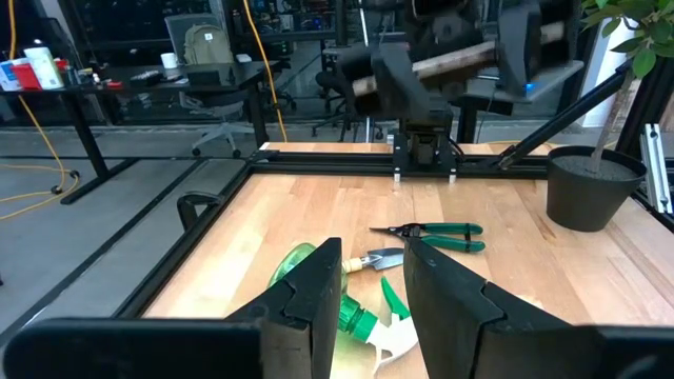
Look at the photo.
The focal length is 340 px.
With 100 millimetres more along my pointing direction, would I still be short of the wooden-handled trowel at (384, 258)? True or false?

true

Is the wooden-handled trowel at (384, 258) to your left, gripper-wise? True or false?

false

